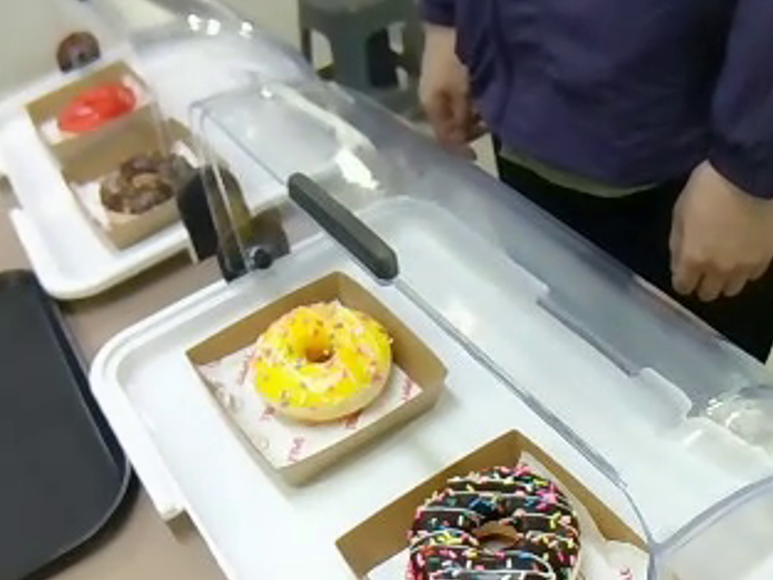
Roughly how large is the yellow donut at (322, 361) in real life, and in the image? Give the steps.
Real size ≈ 9.0 cm
Opposite edges: (255, 372), (390, 353)
Apparent size = √((390 - 255)² + (372 - 353)²) = 136 px
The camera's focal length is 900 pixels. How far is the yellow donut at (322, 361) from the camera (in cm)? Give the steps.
Distance from the camera = focal length · real size / apparent size = 900 · 9.0 / 136 = 59.6 cm
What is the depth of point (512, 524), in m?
0.480
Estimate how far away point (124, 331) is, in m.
0.632
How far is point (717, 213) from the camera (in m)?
0.679
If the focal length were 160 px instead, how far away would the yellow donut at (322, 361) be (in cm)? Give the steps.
Distance from the camera = focal length · real size / apparent size = 160 · 9.0 / 136 = 10.6 cm
